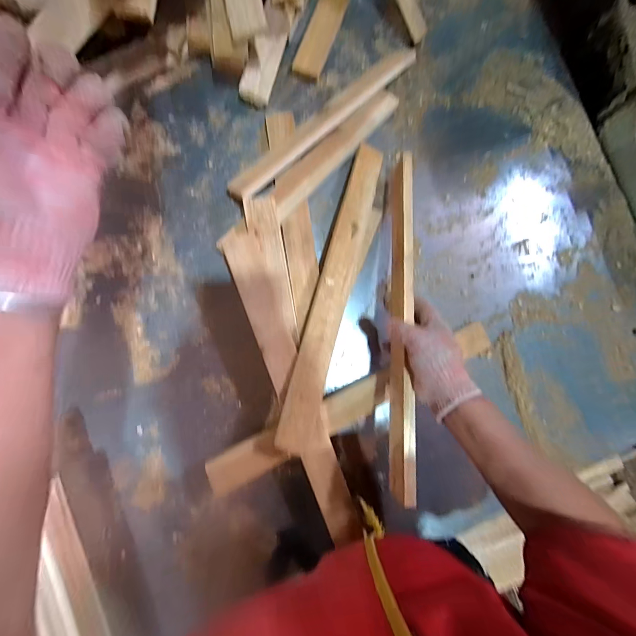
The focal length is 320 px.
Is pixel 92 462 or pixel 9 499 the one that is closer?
pixel 9 499

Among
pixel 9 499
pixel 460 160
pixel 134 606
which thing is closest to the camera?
pixel 9 499

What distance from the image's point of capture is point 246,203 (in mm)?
482

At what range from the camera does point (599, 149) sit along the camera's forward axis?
635mm

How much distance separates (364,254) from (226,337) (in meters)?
0.266

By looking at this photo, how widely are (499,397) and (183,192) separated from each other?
2.137 feet

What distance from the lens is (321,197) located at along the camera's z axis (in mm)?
547

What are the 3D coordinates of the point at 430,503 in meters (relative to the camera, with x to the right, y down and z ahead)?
(0.192, 0.318, 0.549)

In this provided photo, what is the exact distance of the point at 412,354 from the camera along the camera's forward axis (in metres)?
0.404

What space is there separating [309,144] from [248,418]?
45.3cm

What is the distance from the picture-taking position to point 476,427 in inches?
14.12

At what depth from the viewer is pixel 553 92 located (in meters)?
0.641

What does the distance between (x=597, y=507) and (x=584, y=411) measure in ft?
1.167

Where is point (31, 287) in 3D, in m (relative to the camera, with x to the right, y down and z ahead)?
(-0.189, -0.020, 0.212)

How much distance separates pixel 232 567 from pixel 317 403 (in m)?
0.292

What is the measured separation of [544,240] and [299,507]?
0.647 metres

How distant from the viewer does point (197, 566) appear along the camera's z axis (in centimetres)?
48.8

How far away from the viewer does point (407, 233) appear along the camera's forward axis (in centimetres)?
48.2

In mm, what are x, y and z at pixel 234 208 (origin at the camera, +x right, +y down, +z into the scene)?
(-141, -186, 544)

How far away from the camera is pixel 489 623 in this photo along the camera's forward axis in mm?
185

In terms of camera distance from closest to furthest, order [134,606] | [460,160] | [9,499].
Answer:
[9,499], [134,606], [460,160]

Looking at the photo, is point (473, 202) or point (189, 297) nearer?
point (189, 297)
